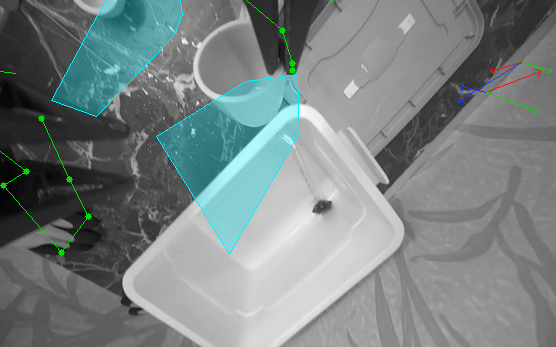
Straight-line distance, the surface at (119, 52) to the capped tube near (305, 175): 15.3 in.
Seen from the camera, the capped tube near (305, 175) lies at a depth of 16.0 in.
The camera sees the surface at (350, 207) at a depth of 14.2 in.
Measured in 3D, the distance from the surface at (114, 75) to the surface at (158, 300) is 13.8 in.
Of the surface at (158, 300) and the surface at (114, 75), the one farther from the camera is the surface at (114, 75).
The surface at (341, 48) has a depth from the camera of 13.9 in.
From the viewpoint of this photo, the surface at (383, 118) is 15.4 in away.
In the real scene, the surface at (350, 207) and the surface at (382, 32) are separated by 11.9 in, point to point.
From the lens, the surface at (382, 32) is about 13.8 in away.
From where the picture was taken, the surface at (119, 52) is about 13.0 in away.
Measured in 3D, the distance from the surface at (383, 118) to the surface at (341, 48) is 5.9 in.
